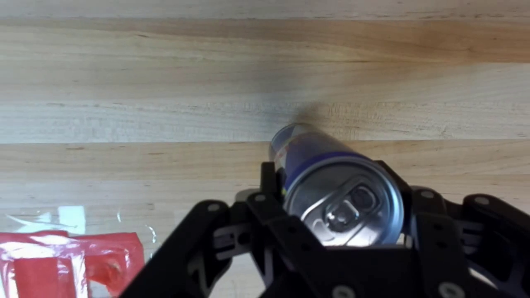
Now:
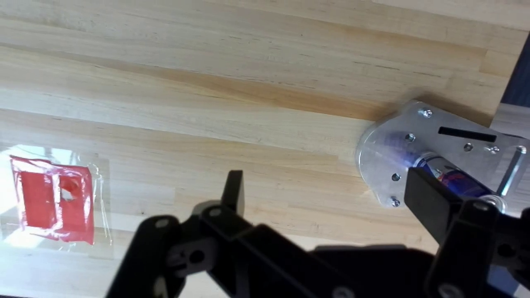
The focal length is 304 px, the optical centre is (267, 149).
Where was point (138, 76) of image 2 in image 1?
[221, 44]
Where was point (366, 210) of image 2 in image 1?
out of view
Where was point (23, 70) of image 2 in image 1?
[10, 65]
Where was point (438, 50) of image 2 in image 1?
out of view
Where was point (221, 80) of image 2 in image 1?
[372, 27]
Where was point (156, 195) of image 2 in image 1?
hidden
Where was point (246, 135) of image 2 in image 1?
[420, 125]
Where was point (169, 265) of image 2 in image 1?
on the gripper
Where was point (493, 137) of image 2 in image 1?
out of view
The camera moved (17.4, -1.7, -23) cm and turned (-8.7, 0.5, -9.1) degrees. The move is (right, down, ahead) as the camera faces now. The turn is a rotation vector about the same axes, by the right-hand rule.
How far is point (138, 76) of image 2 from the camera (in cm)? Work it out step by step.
In image 1: (221, 44)
Lens distortion: small
With the camera's turn undone = (221, 44) rotated by (8.7, -0.5, 9.1) degrees = (237, -18)
Shift in x = 237 − 138 = 99 px
Pixels from centre = 237 − 267 = -30 px
Depth = (focal length × move right − pixels from centre × move ahead) / shift = (304 × 17.4 − (-30) × (-23)) / 99 = (5289.6 − 690) / 99 = 4599.6 / 99 = 46.5 cm
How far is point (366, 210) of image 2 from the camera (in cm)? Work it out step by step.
In image 1: out of view, so can't triangulate
Depth by eye ≈ 55.4 cm
